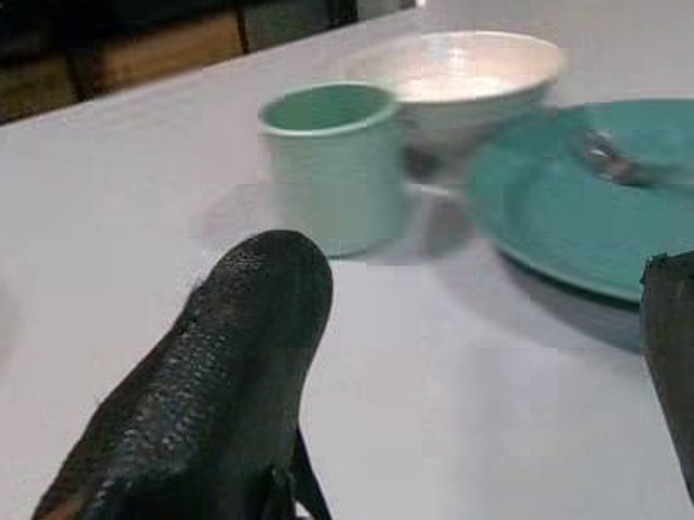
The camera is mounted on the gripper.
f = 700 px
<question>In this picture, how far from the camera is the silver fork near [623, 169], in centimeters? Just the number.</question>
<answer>42.1</answer>
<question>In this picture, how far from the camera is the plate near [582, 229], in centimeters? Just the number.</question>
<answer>38.1</answer>
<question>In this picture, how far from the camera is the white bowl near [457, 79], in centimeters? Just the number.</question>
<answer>54.2</answer>
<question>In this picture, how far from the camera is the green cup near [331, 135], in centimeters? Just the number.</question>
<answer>34.8</answer>
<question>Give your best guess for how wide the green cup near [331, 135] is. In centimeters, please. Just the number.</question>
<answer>7.1</answer>
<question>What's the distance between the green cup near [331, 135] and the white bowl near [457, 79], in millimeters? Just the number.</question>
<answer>218</answer>
